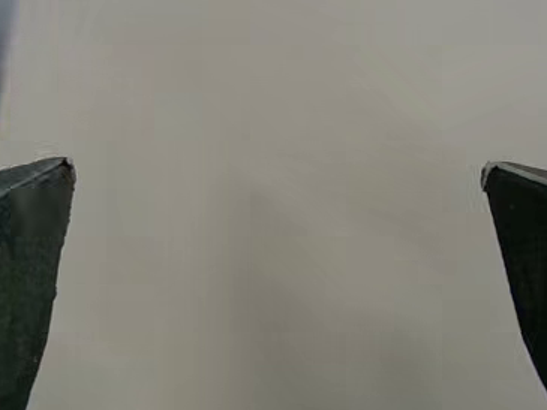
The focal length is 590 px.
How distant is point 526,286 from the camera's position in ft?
0.287

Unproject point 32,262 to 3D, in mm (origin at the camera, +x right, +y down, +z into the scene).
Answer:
(-33, 8, 79)

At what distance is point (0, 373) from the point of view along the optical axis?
0.220 feet

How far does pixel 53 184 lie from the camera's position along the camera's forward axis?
0.089 metres

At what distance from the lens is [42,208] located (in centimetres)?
8.4

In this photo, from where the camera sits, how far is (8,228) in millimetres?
70

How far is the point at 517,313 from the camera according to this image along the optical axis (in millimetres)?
91

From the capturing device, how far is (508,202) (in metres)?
0.094

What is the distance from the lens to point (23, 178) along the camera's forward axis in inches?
3.09

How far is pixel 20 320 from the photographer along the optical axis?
0.241ft
